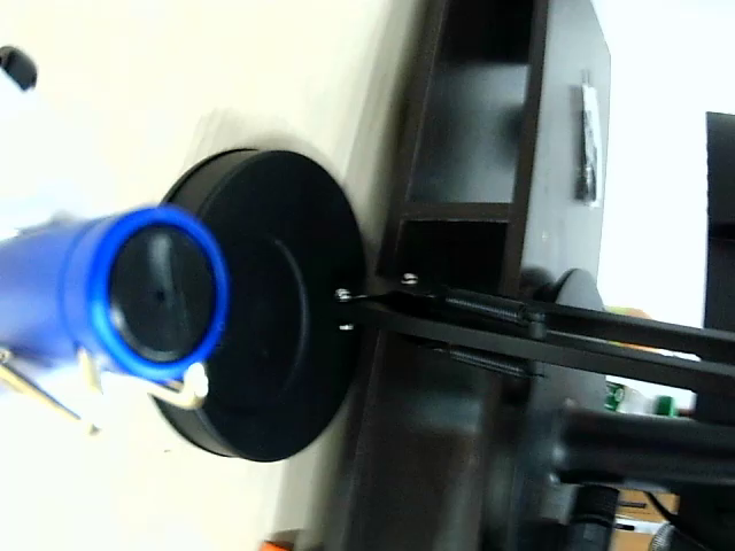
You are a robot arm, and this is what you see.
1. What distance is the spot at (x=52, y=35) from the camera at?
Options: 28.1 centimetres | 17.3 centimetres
17.3 centimetres
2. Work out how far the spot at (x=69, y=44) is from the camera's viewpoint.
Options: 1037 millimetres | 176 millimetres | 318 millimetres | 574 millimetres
176 millimetres
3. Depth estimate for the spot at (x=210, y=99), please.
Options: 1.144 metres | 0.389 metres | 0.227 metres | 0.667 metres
0.227 metres
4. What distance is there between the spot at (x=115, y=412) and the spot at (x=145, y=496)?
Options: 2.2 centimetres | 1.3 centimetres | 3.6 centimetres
3.6 centimetres
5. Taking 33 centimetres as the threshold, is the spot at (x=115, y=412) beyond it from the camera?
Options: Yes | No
No
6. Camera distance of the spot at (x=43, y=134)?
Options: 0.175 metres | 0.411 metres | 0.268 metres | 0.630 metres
0.175 metres
